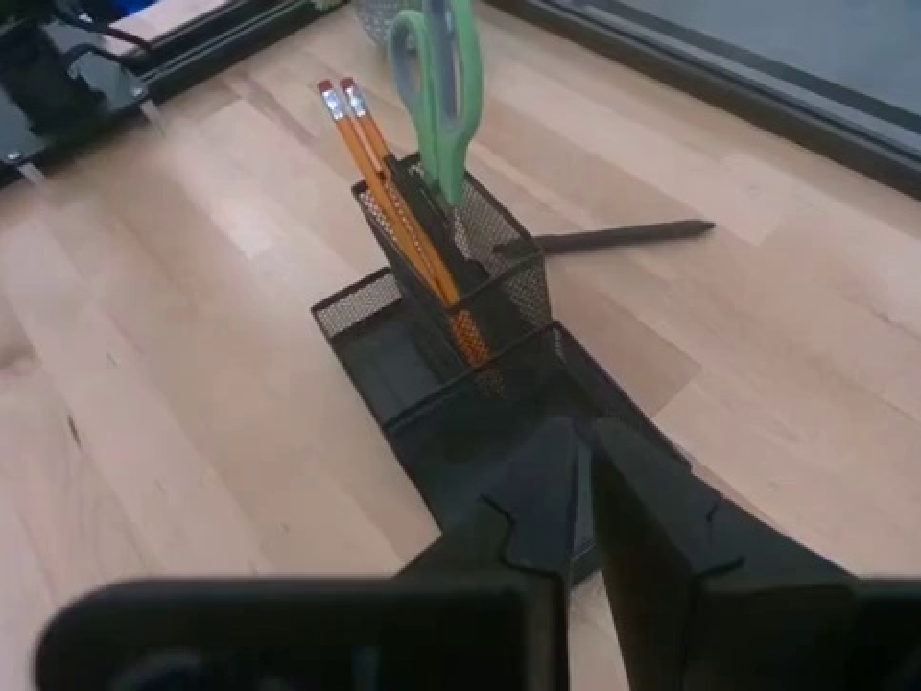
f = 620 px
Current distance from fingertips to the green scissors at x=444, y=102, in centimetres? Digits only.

24.7

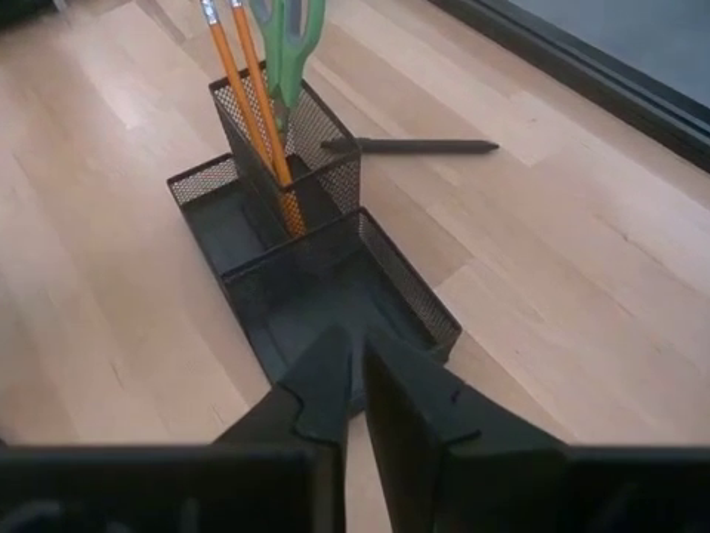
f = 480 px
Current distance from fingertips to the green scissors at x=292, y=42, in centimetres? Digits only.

25.1

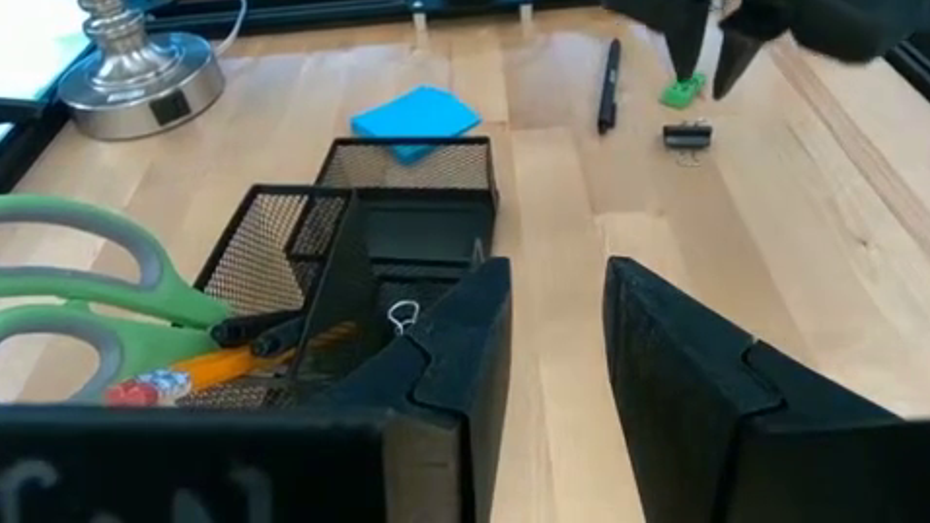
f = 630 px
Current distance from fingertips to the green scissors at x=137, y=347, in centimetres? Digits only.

16.5

